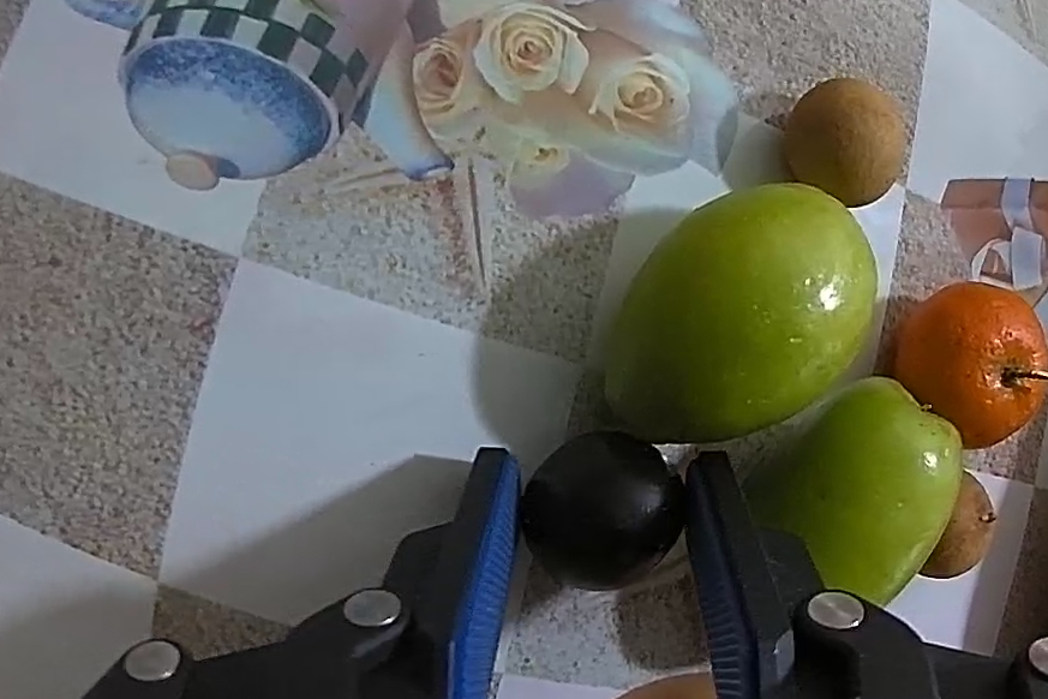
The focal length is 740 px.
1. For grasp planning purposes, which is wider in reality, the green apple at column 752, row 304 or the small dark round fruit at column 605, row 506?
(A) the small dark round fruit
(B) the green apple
(B) the green apple
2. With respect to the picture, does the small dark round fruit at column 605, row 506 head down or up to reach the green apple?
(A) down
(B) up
(B) up
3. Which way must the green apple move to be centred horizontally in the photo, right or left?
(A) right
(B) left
(B) left
